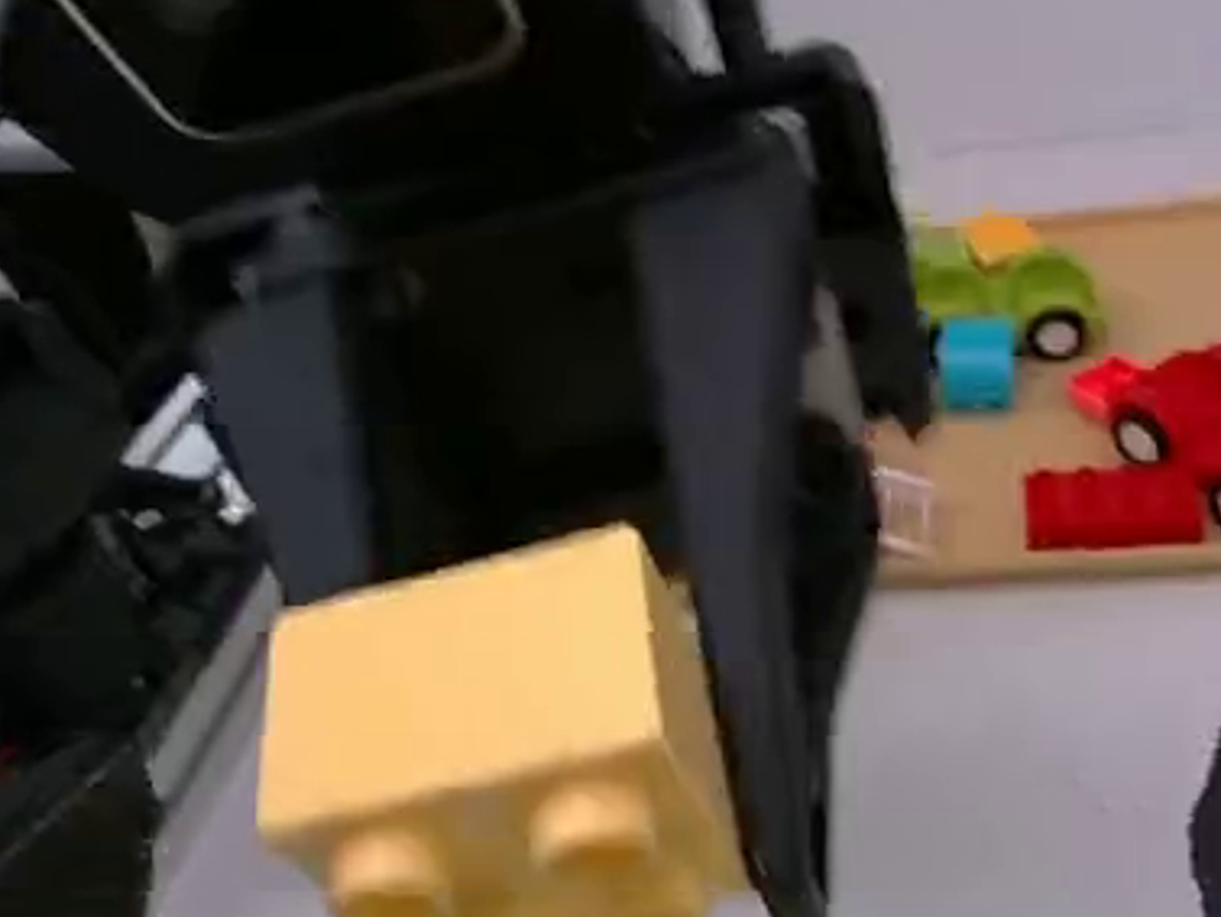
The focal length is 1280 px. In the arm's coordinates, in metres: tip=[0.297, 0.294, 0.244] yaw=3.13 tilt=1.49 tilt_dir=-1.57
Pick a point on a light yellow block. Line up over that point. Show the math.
Light yellow block: at (487, 750)
Spot straight below the gripper: (683, 801)
Gap right in the image: about -0.013 m
Gap up in the image: about 0.001 m
Image right, in the arm's axes = (cos(yaw), sin(yaw)) = (cos(3.13), sin(3.13)) = (-1.000, 0.012)
Image up, in the arm's axes = (-sin(yaw), cos(yaw)) = (-0.012, -1.000)
Move = gap right * image right + gap up * image up = -0.013 * (-1.000, 0.012) + 0.001 * (-0.012, -1.000) = (0.013, -0.001) m
Target = tip + move = (0.297, 0.294) + (0.013, -0.001) = (0.310, 0.293) m
Distance to move = sqrt(0.013^2 + (-0.001)^2) = 0.013 m
Lined up already (within 0.02 m)? 0.013 < 0.02, so yes
